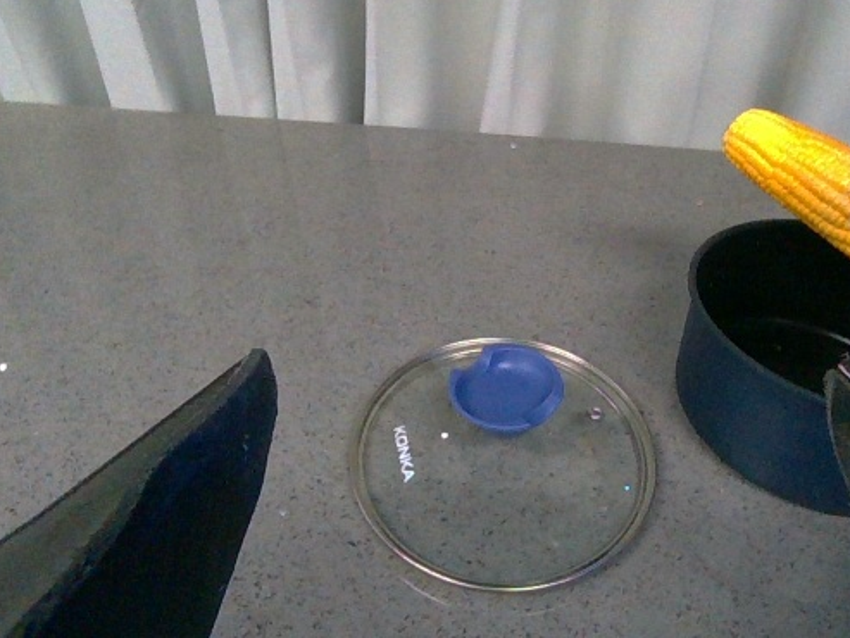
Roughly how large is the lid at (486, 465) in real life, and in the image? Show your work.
Actual size ~ 16.7 cm
Endpoints: (350, 465), (654, 465)
Size in the image = 654 - 350 = 304 px
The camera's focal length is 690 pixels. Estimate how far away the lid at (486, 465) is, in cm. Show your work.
Depth = focal length * actual size / size in the image = 690 * 16.7 / 304 = 37.9 cm
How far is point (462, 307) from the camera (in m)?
0.50
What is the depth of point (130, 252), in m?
0.56
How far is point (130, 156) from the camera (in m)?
0.71
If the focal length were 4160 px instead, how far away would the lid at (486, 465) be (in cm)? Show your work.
Depth = focal length * actual size / size in the image = 4160 * 16.7 / 304 = 228.5 cm
